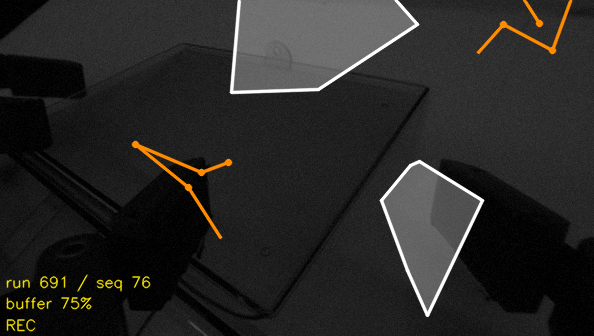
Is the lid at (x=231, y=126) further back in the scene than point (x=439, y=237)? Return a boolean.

true

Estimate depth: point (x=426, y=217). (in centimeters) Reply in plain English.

The camera sees point (x=426, y=217) at a depth of 11.6 cm.

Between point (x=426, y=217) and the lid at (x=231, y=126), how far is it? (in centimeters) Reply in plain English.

From the lid at (x=231, y=126) to point (x=426, y=217) it is 11.1 cm.

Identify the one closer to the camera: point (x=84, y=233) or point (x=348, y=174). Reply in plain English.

In this photo, of point (x=84, y=233) and point (x=348, y=174), the one closer to the camera is point (x=348, y=174).

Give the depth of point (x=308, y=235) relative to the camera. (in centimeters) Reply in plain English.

From the viewpoint of this photo, point (x=308, y=235) is 12.5 cm away.

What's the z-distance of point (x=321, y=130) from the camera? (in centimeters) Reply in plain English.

The scene depth at point (x=321, y=130) is 15.3 cm.

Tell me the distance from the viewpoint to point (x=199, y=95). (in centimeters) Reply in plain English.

From where the picture was taken, point (x=199, y=95) is about 19.6 cm away.

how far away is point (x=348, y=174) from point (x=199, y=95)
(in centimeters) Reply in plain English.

Between point (x=199, y=95) and point (x=348, y=174), the distance is 11.6 cm.

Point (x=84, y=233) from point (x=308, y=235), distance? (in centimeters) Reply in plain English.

Between point (x=84, y=233) and point (x=308, y=235), the distance is 12.4 cm.

